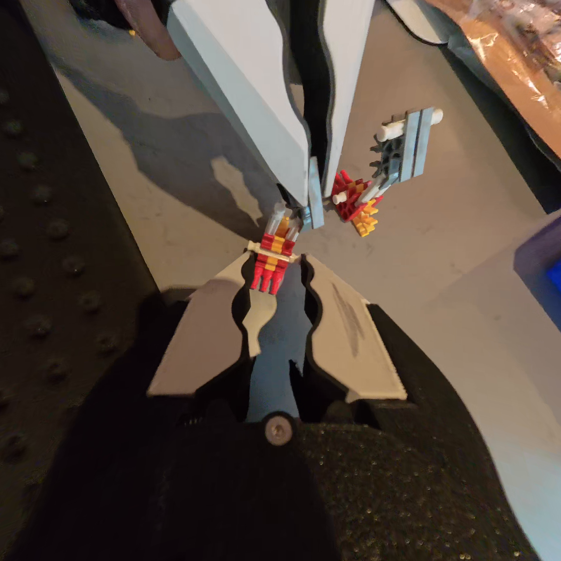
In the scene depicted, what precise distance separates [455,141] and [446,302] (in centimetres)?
14.3

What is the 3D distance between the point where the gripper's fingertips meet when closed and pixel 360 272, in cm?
5.7

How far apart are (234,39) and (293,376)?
0.146 m

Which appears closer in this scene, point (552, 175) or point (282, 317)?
point (282, 317)

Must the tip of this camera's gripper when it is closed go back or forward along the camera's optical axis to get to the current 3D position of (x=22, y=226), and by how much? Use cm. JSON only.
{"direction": "back", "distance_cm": 3.3}

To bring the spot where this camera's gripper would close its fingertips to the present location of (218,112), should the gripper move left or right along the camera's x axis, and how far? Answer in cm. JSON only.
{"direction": "left", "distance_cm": 4.7}

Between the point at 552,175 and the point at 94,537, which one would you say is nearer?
the point at 94,537

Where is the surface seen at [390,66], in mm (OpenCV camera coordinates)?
(98, -191, 210)

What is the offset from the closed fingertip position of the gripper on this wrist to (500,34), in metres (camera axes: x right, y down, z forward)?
(0.196, -0.205, 0.058)

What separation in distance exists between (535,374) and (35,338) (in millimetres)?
301

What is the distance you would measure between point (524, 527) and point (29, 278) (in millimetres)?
310

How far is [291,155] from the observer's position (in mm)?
80

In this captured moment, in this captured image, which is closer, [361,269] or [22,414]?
[22,414]

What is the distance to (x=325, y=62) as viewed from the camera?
7.2 cm

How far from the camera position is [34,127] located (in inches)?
5.17

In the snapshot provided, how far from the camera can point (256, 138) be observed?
0.249 ft

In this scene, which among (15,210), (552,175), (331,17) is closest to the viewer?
(331,17)

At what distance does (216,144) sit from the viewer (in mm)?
170

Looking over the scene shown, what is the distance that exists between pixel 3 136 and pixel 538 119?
367 millimetres

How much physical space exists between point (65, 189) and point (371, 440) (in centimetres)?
17.6

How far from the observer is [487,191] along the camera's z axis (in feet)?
0.639

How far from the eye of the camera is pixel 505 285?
0.582ft

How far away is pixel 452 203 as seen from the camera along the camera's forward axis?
0.614ft

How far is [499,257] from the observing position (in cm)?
18.2

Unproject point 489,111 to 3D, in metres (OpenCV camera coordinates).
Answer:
(0.191, -0.154, 0.215)

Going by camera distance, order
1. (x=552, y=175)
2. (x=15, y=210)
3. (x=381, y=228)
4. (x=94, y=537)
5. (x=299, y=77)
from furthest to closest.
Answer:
1. (x=552, y=175)
2. (x=381, y=228)
3. (x=15, y=210)
4. (x=299, y=77)
5. (x=94, y=537)

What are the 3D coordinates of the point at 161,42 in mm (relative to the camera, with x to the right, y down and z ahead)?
(-40, -80, 79)
